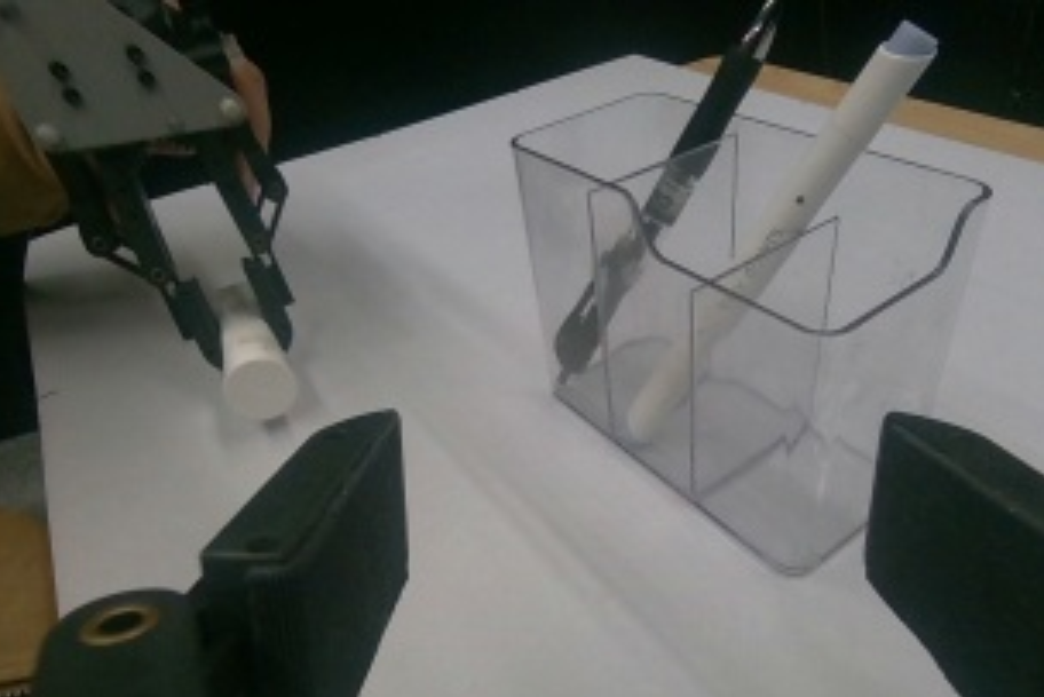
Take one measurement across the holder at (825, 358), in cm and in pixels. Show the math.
True span ≈ 12.7 cm
Edges: (539, 282), (933, 390)
Span in the image = √((933 - 539)² + (390 - 282)²) = 409 px
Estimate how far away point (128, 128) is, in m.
0.270
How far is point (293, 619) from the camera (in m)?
0.064
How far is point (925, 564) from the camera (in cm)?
8.7
